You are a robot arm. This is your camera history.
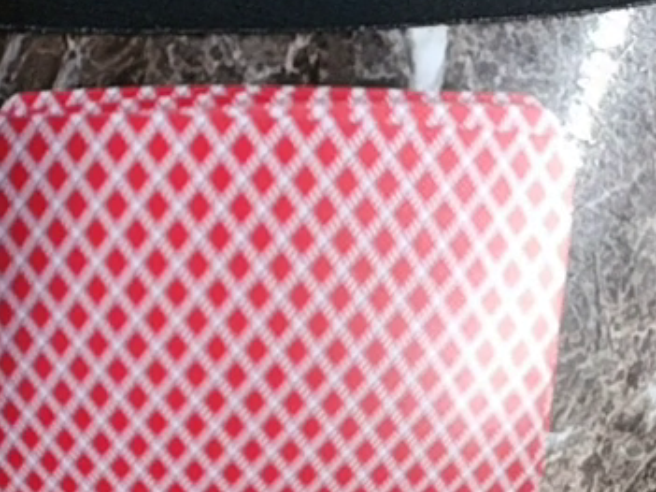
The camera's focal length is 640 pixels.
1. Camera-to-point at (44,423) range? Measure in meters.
0.06m
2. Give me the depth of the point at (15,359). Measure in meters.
0.06m
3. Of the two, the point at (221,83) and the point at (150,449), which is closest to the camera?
the point at (150,449)
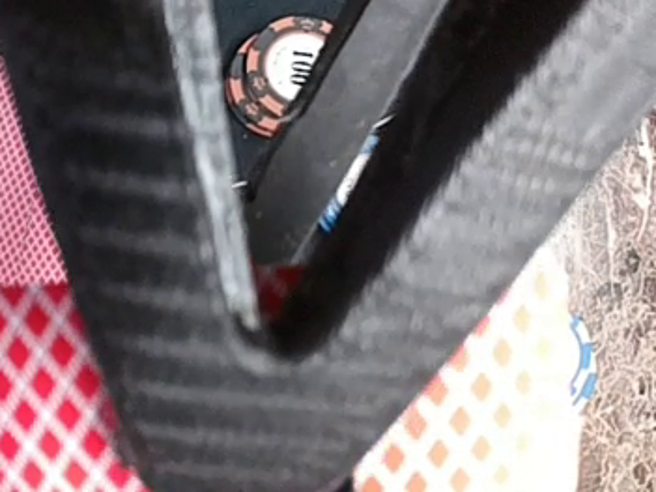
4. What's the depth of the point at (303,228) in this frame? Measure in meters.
0.10m
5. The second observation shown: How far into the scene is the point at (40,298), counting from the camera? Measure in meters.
0.05m
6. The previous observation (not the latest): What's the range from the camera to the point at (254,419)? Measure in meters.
0.06m
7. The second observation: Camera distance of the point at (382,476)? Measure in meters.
0.05m
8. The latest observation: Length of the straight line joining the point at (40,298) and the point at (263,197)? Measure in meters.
0.05m
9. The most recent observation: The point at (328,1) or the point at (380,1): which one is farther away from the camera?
the point at (328,1)
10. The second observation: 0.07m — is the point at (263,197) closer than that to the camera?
no
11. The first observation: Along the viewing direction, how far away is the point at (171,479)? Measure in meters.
0.06m
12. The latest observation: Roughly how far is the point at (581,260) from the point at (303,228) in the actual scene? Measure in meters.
0.19m
